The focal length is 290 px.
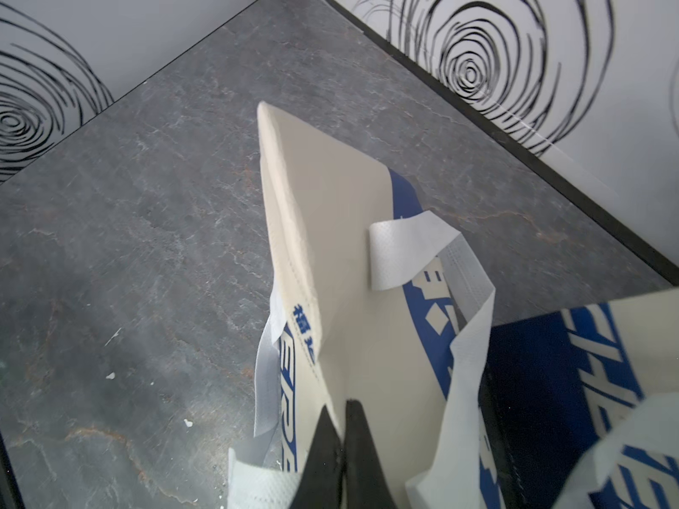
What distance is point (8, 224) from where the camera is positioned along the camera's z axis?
429 millimetres

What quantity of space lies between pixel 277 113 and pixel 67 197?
505 millimetres

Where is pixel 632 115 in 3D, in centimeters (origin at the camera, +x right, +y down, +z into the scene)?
(30.9, -13.7, 29.7)

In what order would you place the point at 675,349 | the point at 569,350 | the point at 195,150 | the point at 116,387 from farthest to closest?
the point at 195,150 > the point at 116,387 > the point at 569,350 > the point at 675,349

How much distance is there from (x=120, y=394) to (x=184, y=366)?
0.268 ft

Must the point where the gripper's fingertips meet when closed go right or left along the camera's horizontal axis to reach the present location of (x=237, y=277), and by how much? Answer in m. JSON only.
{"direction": "left", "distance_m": 0.134}

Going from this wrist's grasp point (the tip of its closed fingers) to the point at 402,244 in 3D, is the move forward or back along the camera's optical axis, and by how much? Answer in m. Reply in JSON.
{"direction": "forward", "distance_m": 0.027}

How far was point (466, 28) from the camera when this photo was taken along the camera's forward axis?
376 mm

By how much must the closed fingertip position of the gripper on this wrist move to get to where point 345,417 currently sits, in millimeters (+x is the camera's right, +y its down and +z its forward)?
(0, -4, -8)

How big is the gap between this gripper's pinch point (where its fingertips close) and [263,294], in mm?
283

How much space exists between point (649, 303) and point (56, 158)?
0.698 meters

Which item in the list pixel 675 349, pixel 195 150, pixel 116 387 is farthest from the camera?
pixel 195 150

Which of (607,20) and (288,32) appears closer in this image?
(607,20)

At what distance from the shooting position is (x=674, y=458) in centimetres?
12.9

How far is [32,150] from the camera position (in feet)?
1.663

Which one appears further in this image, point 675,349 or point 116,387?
point 116,387

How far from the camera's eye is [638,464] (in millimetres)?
141

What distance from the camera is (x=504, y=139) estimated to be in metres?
0.404

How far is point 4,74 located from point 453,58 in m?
0.667

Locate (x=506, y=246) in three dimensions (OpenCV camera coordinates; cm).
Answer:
(20.6, -0.9, 35.0)

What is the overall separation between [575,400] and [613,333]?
52 mm

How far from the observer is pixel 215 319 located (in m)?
0.358

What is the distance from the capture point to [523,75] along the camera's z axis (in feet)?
1.172

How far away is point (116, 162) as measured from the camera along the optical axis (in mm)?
441

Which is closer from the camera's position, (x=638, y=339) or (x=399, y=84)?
(x=638, y=339)

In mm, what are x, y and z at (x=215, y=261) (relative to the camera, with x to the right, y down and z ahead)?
(-165, 9, 379)

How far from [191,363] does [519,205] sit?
44.9 cm
